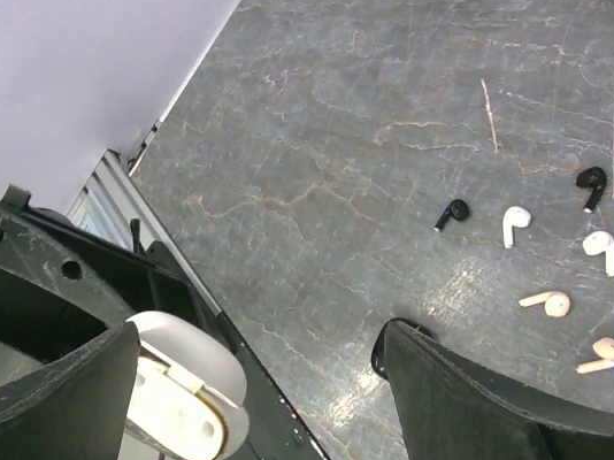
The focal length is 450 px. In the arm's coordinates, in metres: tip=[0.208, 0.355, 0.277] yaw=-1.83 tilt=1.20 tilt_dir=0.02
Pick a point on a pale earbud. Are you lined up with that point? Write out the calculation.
Pale earbud: at (554, 300)
Spot straight below the gripper: (454, 361)
Error right in the image: about 0.076 m
Error up in the image: about 0.039 m
Image right, in the arm's axes = (cos(yaw), sin(yaw)) = (cos(-1.83), sin(-1.83)) = (-0.256, -0.967)
Image up, in the arm's axes = (-sin(yaw), cos(yaw)) = (0.967, -0.256)
Move = error right * image right + error up * image up = 0.076 * (-0.256, -0.967) + 0.039 * (0.967, -0.256) = (0.018, -0.083) m
Target = tip + move = (0.208, 0.355) + (0.018, -0.083) = (0.226, 0.272) m
Distance to move = sqrt(0.018^2 + (-0.083)^2) = 0.085 m
Lined up (within 0.02 m)? 0.085 >= 0.02, so no
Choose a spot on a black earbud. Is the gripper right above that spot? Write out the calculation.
Black earbud: at (593, 177)
Spot straight below the gripper: (454, 361)
Error right in the image: about 0.111 m
Error up in the image: about 0.124 m
Image right, in the arm's axes = (cos(yaw), sin(yaw)) = (cos(-1.83), sin(-1.83)) = (-0.256, -0.967)
Image up, in the arm's axes = (-sin(yaw), cos(yaw)) = (0.967, -0.256)
Move = error right * image right + error up * image up = 0.111 * (-0.256, -0.967) + 0.124 * (0.967, -0.256) = (0.091, -0.139) m
Target = tip + move = (0.208, 0.355) + (0.091, -0.139) = (0.299, 0.216) m
Distance to move = sqrt(0.091^2 + (-0.139)^2) = 0.166 m
Lined up (within 0.02 m)? 0.166 >= 0.02, so no
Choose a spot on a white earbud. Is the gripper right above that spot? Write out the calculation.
White earbud: at (600, 243)
Spot straight below the gripper: (454, 361)
Error right in the image: about 0.107 m
Error up in the image: about 0.075 m
Image right, in the arm's axes = (cos(yaw), sin(yaw)) = (cos(-1.83), sin(-1.83)) = (-0.256, -0.967)
Image up, in the arm's axes = (-sin(yaw), cos(yaw)) = (0.967, -0.256)
Move = error right * image right + error up * image up = 0.107 * (-0.256, -0.967) + 0.075 * (0.967, -0.256) = (0.045, -0.123) m
Target = tip + move = (0.208, 0.355) + (0.045, -0.123) = (0.253, 0.232) m
Distance to move = sqrt(0.045^2 + (-0.123)^2) = 0.131 m
Lined up (within 0.02 m)? 0.131 >= 0.02, so no
